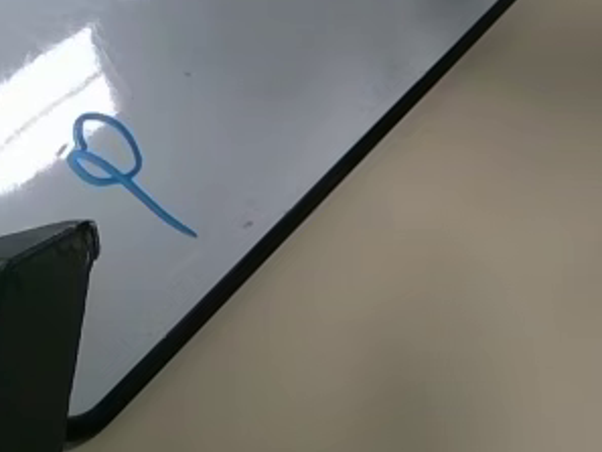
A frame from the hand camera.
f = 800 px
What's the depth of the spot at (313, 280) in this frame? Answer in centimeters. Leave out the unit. 22.0
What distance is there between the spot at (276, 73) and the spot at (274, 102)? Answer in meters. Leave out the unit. 0.009
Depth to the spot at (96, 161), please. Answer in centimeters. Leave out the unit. 18.3
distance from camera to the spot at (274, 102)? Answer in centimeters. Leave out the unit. 21.3
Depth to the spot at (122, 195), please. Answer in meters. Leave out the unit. 0.186
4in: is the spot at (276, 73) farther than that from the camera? Yes
